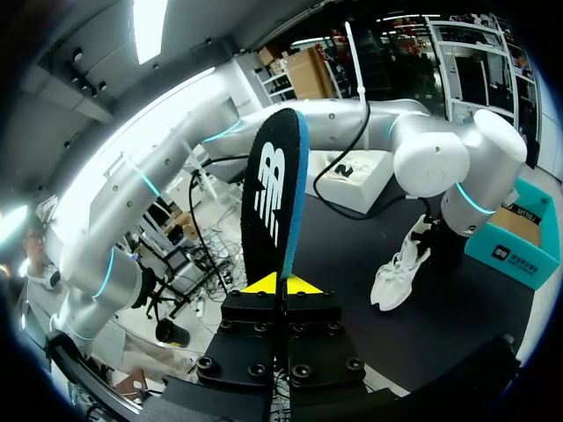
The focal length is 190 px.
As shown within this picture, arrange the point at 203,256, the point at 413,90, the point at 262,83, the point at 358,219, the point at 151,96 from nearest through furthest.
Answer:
1. the point at 358,219
2. the point at 203,256
3. the point at 413,90
4. the point at 151,96
5. the point at 262,83

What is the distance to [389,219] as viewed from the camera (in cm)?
59.1

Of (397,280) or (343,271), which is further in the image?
(343,271)

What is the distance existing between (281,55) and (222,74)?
161.9cm

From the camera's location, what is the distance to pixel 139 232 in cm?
159.9

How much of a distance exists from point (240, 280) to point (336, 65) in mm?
3678

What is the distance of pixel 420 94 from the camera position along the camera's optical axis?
2.376 meters

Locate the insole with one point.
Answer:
(274,188)

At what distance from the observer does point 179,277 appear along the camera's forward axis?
5.337 ft

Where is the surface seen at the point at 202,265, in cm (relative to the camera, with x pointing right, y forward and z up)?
(-89.9, 187.7, -65.5)

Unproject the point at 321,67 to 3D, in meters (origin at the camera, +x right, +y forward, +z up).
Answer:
(0.695, 2.629, 2.546)

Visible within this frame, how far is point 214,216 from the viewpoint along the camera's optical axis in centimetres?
292.3

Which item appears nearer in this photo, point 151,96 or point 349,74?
point 349,74

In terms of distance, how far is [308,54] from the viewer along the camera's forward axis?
2458mm

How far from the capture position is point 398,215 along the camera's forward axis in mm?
582

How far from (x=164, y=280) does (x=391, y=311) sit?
2.142 m

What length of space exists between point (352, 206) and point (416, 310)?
45.8 centimetres

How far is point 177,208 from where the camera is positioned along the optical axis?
11.687ft
